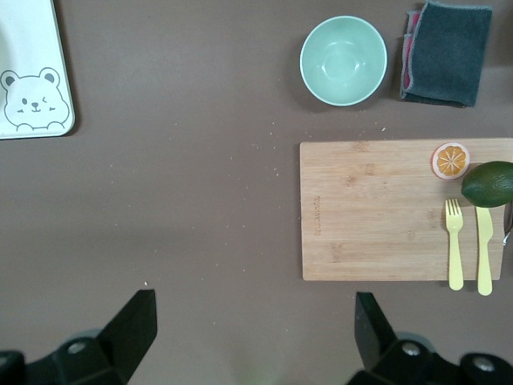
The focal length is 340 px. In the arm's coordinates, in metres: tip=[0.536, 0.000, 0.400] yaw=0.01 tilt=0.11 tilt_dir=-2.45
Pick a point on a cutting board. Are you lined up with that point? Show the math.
Cutting board: at (372, 196)
Where the gripper would land: (292, 168)
Offset right in the picture ≈ 0.130 m
Offset up in the picture ≈ -0.044 m
Picture right, in the arm's axes = (cos(yaw), sin(yaw)) = (cos(0.01), sin(0.01)) = (1.000, 0.010)
Picture up, in the arm's axes = (-sin(yaw), cos(yaw)) = (-0.010, 1.000)
Move = offset right * picture right + offset up * picture up = 0.130 * (1.000, 0.010) + (-0.044) * (-0.010, 1.000) = (0.130, -0.043) m
Goal = tip + move = (0.536, 0.000) + (0.130, -0.043) = (0.666, -0.043) m
Length of the move = sqrt(0.130^2 + (-0.043)^2) = 0.137 m
Lined up (within 0.02 m)? 0.137 >= 0.02, so no
